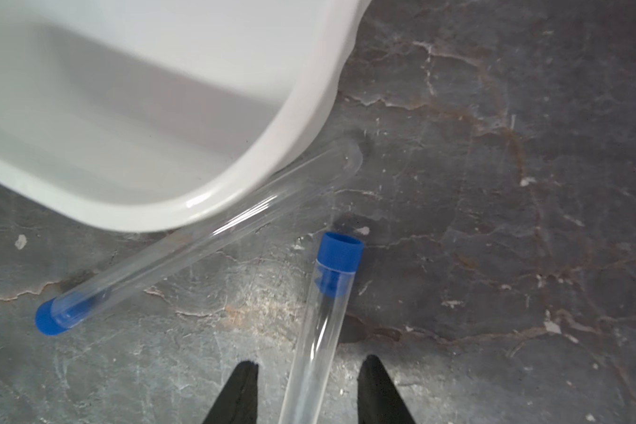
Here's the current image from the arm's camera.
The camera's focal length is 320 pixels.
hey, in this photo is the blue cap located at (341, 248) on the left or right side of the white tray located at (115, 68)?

right

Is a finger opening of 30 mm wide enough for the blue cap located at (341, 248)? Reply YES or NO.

YES

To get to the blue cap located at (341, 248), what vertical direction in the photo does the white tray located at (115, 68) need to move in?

down

